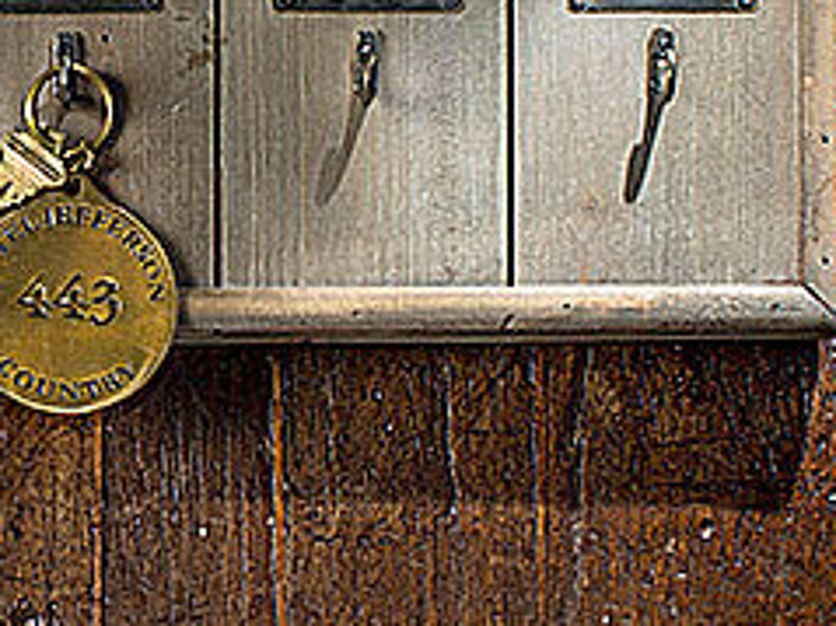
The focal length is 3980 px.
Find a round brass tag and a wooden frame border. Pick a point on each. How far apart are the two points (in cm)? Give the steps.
Round brass tag: pixel (68, 302), depth ≈ 118.2 cm
Wooden frame border: pixel (201, 306), depth ≈ 119.4 cm
Difference in the image plane ≈ 4.0 cm
Depth difference = 119.4 - 118.2 = 1.2 cm
Total distance = sqrt(difference in the image plane^2 + depth difference^2) = sqrt(4.0^2 + 1.2^2) = 4.2 cm
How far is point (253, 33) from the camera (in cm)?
119.8
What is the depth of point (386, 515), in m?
1.24
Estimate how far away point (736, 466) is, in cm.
123.9
